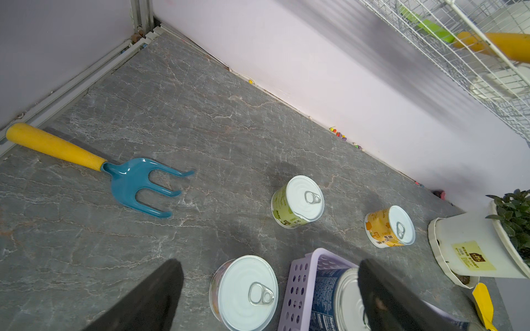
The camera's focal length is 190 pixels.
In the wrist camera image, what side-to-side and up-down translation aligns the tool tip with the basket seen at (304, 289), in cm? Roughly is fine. right: 5 cm; down: 15 cm
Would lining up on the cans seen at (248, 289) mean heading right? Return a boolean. false
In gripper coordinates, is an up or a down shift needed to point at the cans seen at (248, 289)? down
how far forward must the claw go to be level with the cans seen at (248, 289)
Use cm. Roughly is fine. 7 cm
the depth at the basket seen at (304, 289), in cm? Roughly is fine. 24 cm
